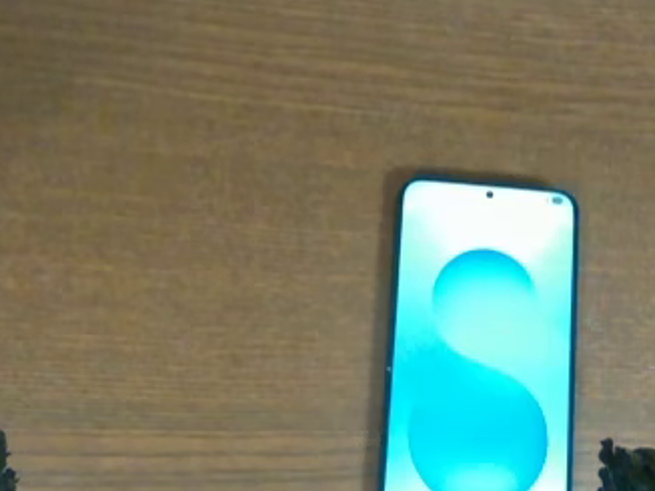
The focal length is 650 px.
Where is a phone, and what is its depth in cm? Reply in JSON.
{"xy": [475, 449], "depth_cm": 25.7}
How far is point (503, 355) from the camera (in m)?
0.26
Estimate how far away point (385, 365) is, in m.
0.27
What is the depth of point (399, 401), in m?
0.26
